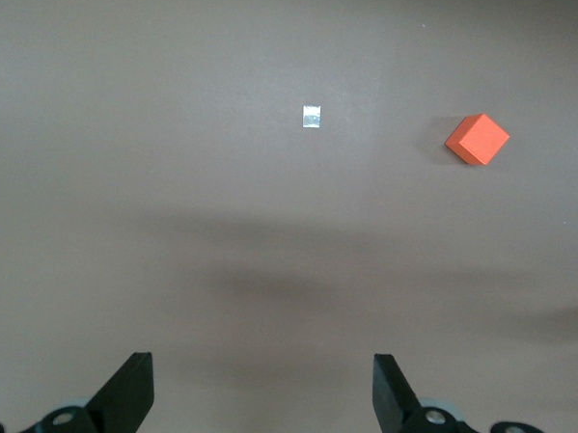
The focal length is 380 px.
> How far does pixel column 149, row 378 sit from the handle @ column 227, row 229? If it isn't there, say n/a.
n/a
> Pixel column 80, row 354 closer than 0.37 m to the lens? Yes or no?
no
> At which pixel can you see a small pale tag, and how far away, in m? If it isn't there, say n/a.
column 312, row 116, 0.533 m
